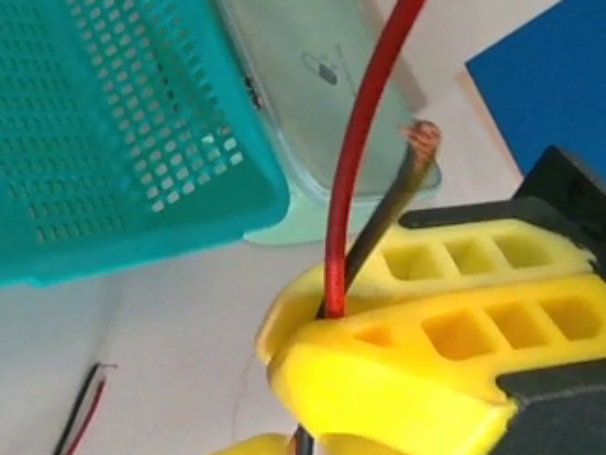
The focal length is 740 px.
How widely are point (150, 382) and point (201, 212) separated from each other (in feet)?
0.364

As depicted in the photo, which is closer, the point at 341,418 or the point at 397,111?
the point at 341,418

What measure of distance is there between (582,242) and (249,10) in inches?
18.12

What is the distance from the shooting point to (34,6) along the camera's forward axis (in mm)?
520

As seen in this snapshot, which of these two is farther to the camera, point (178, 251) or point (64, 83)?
point (64, 83)

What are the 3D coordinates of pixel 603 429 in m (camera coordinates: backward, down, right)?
(-0.127, 0.035, 0.051)

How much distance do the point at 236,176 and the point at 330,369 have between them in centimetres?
35.7

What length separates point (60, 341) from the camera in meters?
0.424

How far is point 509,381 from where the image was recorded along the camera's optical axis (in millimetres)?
119

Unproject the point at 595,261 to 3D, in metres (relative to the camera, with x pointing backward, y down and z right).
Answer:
(-0.146, 0.007, 0.058)

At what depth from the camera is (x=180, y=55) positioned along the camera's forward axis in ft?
1.606

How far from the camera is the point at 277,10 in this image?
1.975ft

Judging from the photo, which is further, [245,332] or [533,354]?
[245,332]

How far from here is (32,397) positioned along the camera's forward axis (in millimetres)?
397

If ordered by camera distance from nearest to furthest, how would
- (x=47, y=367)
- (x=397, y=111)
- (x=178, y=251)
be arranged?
(x=178, y=251), (x=47, y=367), (x=397, y=111)

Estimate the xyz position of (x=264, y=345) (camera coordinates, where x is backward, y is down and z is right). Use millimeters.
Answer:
(-133, 21, -7)

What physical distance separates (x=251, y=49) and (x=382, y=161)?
152 millimetres

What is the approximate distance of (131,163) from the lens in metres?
0.506

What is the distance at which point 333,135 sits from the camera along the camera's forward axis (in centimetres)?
58.0

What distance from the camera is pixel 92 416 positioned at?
1.375 ft

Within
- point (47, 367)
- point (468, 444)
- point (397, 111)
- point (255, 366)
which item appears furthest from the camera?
point (397, 111)

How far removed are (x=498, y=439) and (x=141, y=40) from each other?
1.450 feet

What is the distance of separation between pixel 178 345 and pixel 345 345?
0.381 meters
